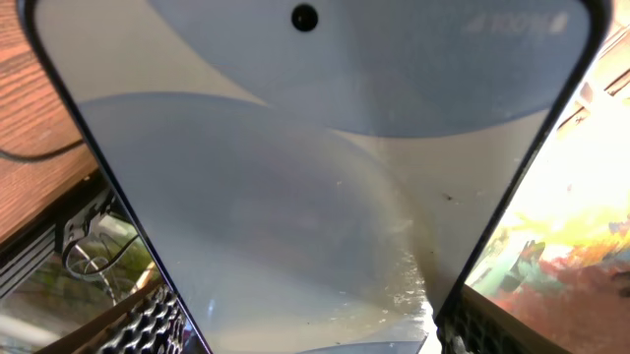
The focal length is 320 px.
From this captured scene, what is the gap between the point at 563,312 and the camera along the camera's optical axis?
4.223 ft

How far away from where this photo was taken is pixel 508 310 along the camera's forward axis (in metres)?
1.349

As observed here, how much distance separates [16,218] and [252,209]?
0.366 meters

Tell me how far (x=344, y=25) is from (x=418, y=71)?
1.4 cm

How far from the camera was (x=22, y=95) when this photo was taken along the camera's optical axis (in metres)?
0.237

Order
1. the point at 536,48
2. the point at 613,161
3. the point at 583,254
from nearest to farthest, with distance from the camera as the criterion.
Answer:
the point at 536,48 < the point at 613,161 < the point at 583,254

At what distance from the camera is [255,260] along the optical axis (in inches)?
3.04

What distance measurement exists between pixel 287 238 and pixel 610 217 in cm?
133.9

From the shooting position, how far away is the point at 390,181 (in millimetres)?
62

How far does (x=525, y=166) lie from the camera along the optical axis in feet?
0.193

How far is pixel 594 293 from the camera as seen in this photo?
1.204 meters

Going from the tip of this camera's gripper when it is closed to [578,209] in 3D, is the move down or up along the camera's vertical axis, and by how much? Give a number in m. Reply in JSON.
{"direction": "down", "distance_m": 0.070}

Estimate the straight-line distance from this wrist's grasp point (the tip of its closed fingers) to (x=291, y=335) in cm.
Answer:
1.6

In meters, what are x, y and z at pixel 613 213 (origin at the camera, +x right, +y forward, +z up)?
(0.942, 1.002, -0.115)

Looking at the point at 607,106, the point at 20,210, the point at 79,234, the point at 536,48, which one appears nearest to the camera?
the point at 536,48

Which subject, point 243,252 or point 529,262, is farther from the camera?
point 529,262

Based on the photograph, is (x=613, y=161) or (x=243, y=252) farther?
(x=613, y=161)

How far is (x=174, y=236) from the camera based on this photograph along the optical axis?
0.073 m

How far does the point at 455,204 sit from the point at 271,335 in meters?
0.069

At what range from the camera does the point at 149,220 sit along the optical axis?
0.230ft

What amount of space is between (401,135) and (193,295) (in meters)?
0.069

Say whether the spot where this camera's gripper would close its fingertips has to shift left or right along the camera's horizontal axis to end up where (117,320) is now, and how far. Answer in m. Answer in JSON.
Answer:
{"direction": "left", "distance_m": 0.040}

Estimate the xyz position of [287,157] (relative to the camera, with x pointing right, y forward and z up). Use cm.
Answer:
(-0.5, 5.9, 0.4)

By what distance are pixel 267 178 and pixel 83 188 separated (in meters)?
0.422

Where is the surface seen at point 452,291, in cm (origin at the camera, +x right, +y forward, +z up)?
(3.6, 8.3, -3.0)

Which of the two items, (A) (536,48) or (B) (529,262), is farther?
(B) (529,262)

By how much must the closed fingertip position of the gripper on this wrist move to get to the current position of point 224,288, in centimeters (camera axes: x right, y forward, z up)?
(-2.3, -1.1, 0.4)
